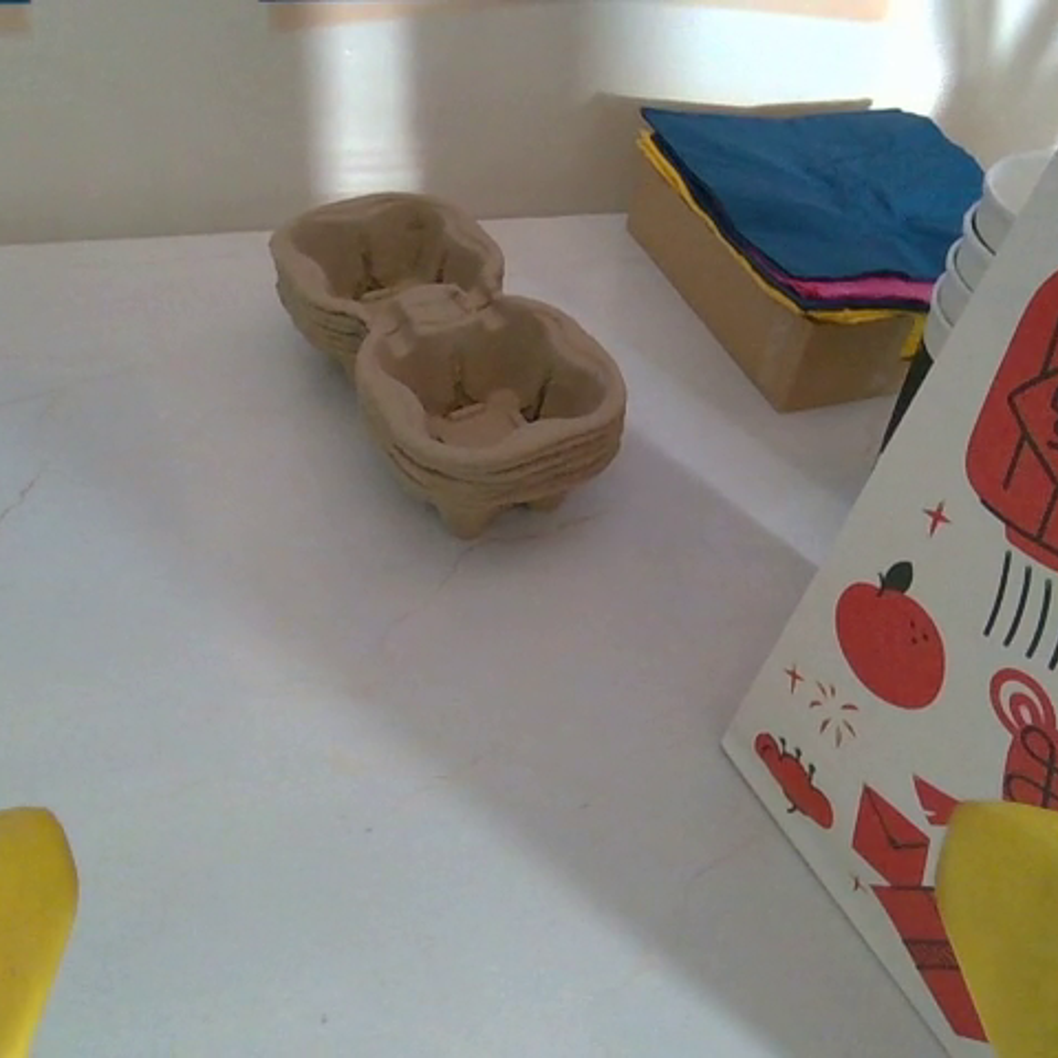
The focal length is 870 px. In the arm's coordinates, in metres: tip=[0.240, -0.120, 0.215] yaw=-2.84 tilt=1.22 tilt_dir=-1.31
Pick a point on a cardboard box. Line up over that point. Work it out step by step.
Cardboard box: at (807, 364)
Spot straight below the gripper: below the picture
Error right in the picture ~ 0.176 m
Error up in the picture ~ 0.330 m
Picture right, in the arm's axes = (cos(yaw), sin(yaw)) = (cos(-2.84), sin(-2.84)) = (-0.955, -0.297)
Picture up, in the arm's axes = (-sin(yaw), cos(yaw)) = (0.297, -0.955)
Move = error right * picture right + error up * picture up = 0.176 * (-0.955, -0.297) + 0.330 * (0.297, -0.955) = (-0.070, -0.367) m
Target = tip + move = (0.240, -0.120) + (-0.070, -0.367) = (0.170, -0.487) m
Length of the move = sqrt((-0.070)**2 + (-0.367)**2) = 0.374 m
Lined up before moving (within 0.02 m)? 0.374 >= 0.02, so no
